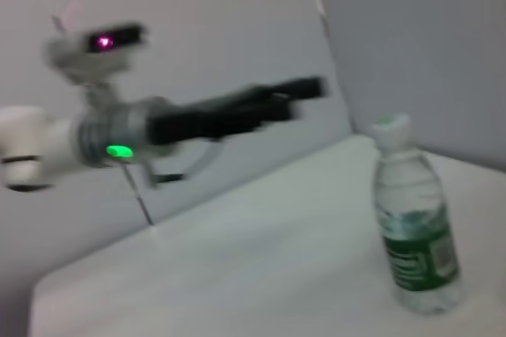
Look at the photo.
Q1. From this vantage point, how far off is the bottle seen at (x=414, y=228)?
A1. ~434 millimeters

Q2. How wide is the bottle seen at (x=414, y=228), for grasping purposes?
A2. ~57 millimeters

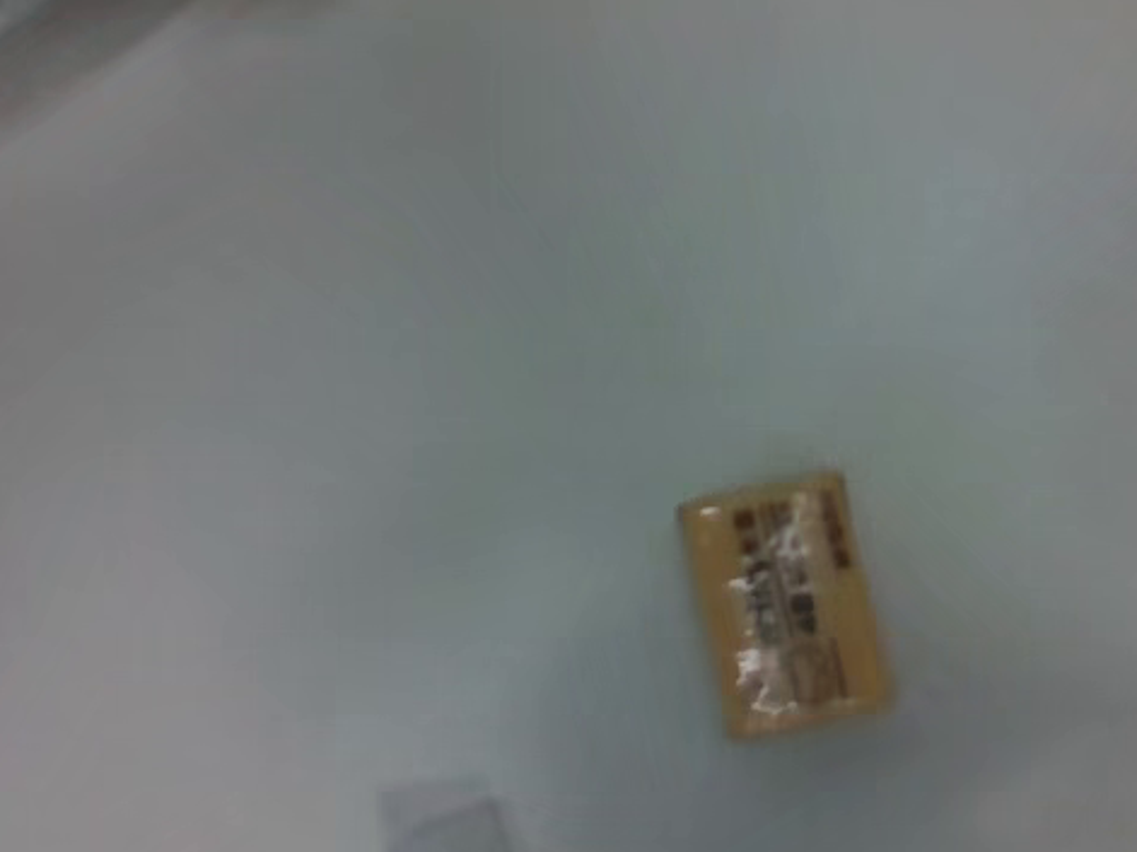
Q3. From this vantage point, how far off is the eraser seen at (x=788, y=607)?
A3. ~188 millimeters

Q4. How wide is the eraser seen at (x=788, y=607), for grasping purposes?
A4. ~21 millimeters

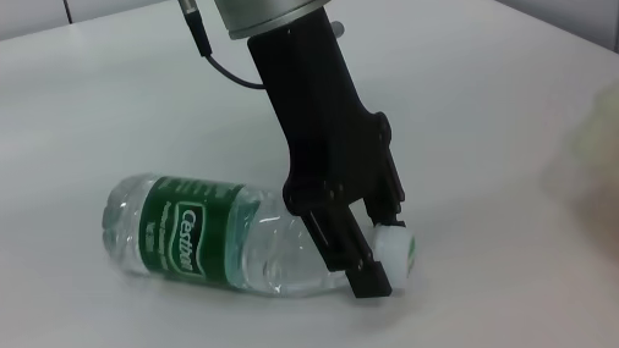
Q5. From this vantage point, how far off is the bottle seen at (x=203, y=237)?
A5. ~409 millimeters

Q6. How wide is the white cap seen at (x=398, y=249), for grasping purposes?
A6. ~21 millimeters

